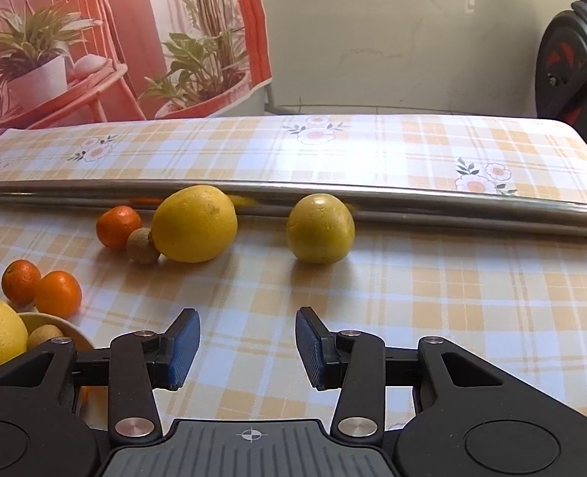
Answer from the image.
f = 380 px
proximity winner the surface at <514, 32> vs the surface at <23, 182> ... the surface at <23, 182>
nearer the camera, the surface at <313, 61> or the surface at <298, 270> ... the surface at <298, 270>
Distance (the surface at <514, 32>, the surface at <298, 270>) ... 134.9 centimeters
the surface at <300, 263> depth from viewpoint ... 27.1 centimeters
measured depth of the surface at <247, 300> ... 25.4 centimeters
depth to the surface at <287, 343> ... 22.8 centimeters
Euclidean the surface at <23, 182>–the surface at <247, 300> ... 30.4 centimeters
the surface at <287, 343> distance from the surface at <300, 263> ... 6.4 centimeters
